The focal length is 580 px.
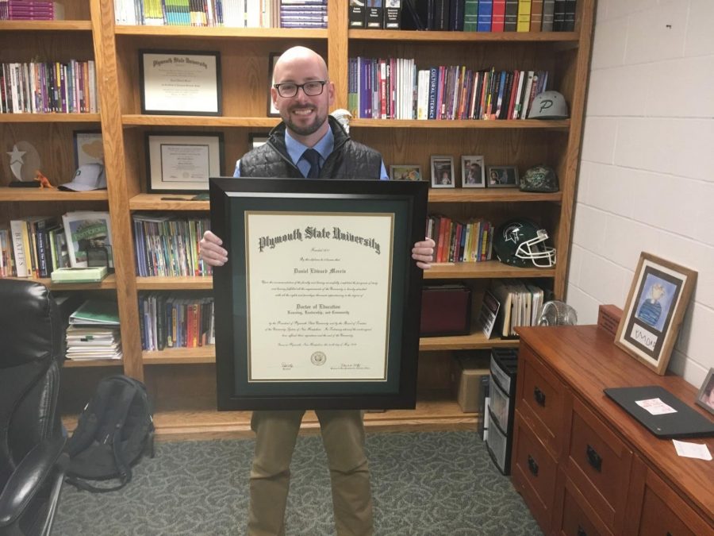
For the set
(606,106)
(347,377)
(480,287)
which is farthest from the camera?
(480,287)

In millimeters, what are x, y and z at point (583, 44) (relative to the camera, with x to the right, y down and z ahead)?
(983, -971, 2504)

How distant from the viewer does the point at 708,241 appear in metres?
1.77

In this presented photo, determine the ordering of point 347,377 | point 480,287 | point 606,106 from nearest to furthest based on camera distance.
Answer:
point 347,377
point 606,106
point 480,287

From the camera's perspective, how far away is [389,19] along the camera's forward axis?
249 cm

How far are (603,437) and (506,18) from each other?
1815 millimetres

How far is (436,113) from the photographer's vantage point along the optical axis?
105 inches

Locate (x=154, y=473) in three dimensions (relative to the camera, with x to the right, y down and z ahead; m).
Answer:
(-0.88, 0.89, 2.50)

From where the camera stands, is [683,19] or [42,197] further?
[42,197]

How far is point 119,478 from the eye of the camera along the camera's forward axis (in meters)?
2.44

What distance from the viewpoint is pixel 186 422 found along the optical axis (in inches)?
110

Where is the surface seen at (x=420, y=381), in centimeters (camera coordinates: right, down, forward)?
(35, 63, 318)

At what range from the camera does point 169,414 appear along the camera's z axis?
9.43 feet

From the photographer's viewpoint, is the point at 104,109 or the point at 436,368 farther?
the point at 436,368

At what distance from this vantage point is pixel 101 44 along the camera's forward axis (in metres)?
2.36

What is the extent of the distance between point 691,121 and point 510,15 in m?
1.03

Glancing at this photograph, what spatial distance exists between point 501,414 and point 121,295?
1.78 metres

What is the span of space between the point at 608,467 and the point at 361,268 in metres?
0.93

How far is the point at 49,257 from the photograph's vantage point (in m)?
2.67

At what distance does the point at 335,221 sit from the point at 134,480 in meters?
1.62

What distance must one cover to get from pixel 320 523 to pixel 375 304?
105 cm

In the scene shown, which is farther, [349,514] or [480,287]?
[480,287]

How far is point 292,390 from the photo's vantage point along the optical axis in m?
1.65
